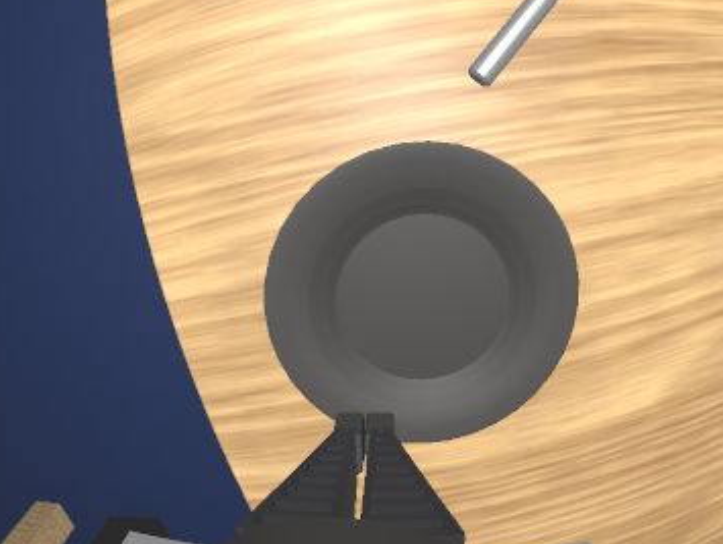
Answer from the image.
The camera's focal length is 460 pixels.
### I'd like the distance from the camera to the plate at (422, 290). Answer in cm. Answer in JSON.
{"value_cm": 22.0}

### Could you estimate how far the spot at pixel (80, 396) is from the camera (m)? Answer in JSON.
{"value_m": 1.046}

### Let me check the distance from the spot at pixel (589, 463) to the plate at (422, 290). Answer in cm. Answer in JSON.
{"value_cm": 16.6}

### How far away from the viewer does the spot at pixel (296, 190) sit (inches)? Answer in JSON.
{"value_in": 8.4}

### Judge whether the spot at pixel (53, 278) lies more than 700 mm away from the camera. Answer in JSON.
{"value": true}

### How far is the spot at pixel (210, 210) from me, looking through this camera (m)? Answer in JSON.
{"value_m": 0.218}

